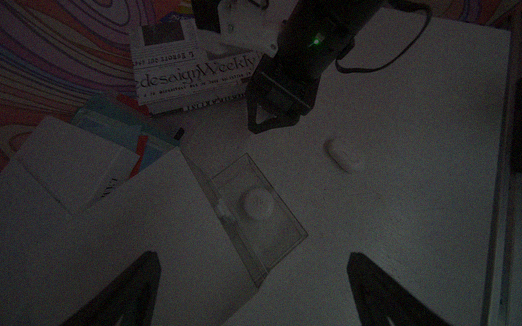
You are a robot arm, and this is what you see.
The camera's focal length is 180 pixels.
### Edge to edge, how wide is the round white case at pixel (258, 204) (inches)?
1.9 in

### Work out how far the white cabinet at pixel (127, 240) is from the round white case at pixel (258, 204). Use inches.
6.8 in

